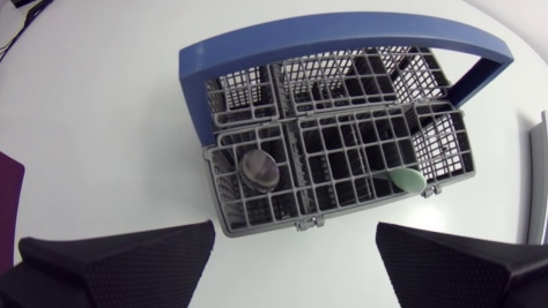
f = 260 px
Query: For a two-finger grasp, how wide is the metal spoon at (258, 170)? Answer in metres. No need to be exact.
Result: about 0.02 m
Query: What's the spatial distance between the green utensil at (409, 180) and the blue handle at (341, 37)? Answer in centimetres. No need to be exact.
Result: about 11 cm
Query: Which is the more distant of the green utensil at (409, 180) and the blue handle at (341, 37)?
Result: the green utensil
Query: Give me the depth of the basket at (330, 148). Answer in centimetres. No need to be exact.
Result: about 20 cm
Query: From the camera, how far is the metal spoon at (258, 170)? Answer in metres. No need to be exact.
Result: about 0.16 m
